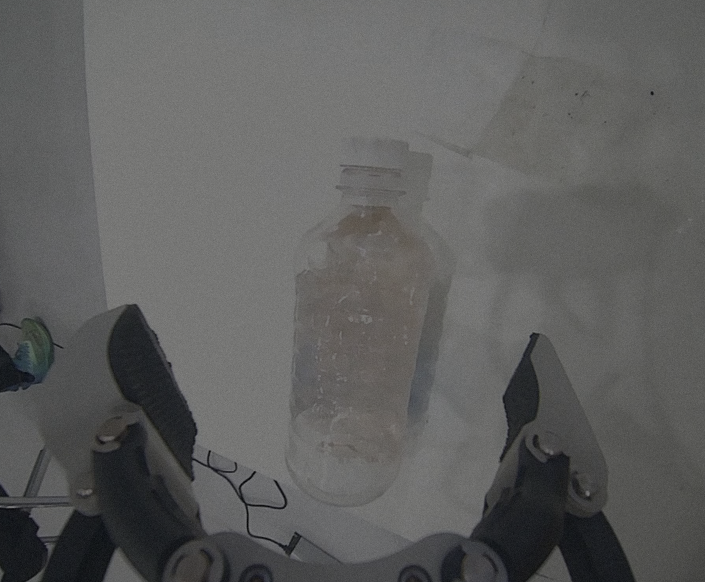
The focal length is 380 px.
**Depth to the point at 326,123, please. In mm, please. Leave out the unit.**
204

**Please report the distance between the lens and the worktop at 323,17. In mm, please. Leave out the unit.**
192

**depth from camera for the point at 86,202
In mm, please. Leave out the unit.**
1121

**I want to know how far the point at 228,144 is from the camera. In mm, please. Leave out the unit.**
228

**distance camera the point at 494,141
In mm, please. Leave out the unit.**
177

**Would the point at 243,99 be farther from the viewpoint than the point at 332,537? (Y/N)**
N

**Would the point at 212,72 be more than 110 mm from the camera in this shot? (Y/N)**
Y

